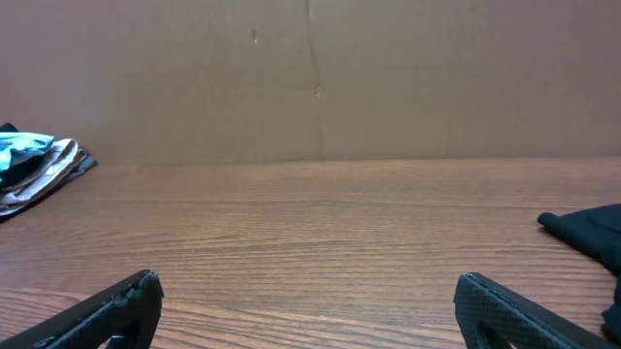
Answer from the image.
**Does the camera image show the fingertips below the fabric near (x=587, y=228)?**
yes

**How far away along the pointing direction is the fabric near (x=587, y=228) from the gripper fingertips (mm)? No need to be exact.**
230

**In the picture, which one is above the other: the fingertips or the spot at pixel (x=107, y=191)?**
the spot at pixel (x=107, y=191)

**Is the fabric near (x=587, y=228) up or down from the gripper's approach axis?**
down

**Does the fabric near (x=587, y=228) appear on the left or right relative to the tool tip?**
right

